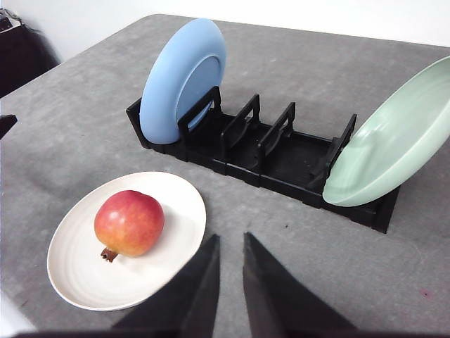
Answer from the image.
<question>Placing a thin print of this photo face down on a lightbox and looking down through the paper, which side would the pomegranate appear on: right or left?</question>
<answer>Right.</answer>
<question>Which side should I shove the pomegranate from, right or left, so it slides out of the frame across the more distant side edge?</question>
<answer>Left.</answer>
